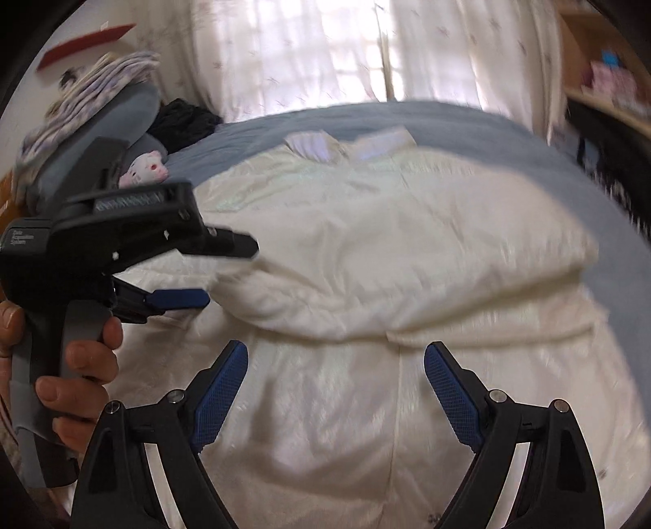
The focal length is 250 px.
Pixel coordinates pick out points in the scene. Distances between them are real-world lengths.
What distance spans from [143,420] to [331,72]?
69.16 inches

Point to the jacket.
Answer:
[407, 265]

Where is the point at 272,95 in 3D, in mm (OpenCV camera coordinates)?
(-393, -1230, 1356)

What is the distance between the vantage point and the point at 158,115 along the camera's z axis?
1.116 meters

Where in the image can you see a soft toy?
[147, 167]

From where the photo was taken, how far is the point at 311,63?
46.29 inches

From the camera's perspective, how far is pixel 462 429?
0.068 metres

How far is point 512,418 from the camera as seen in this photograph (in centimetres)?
5.4

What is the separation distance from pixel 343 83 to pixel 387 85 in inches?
11.06

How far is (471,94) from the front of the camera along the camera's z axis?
105.2 cm

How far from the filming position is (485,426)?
0.058m

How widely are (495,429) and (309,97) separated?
5.806 ft

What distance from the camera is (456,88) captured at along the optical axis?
1.063 metres

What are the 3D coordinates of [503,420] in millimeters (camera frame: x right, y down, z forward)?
(54, 45, 54)

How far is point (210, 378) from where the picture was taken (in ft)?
0.262
